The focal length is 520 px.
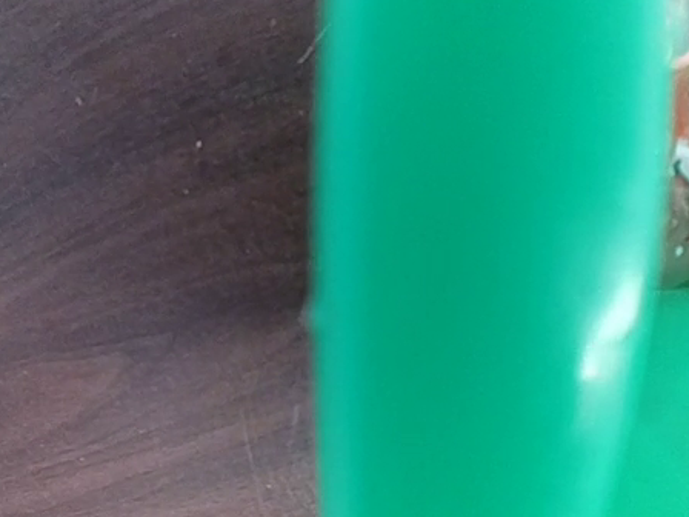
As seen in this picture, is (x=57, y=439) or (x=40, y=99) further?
(x=57, y=439)

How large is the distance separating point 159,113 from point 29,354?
98mm

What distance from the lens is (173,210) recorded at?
148 millimetres

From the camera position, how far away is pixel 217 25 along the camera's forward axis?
5.43 inches

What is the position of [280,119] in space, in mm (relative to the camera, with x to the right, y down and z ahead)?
(-18, -39, 141)

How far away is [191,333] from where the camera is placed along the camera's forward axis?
0.154 m

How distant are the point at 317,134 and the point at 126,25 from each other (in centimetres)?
7.1

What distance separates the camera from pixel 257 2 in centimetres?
13.6

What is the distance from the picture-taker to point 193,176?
0.146 metres

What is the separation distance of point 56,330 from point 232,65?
0.344 feet

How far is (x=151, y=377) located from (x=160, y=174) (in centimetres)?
6.5

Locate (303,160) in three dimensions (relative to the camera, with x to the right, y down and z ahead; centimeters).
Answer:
(-1.2, -2.7, 14.3)

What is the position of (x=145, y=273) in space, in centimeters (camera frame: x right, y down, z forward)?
(-6.1, 0.4, 15.2)

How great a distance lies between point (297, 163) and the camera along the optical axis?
14.3 centimetres

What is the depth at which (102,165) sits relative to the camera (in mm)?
147

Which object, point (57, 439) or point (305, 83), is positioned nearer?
point (305, 83)

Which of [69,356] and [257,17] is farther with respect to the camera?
[69,356]

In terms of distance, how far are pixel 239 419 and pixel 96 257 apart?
6.8cm

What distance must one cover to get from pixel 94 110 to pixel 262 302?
8.0cm

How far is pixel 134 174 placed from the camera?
14.7cm

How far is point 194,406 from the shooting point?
15.8 cm
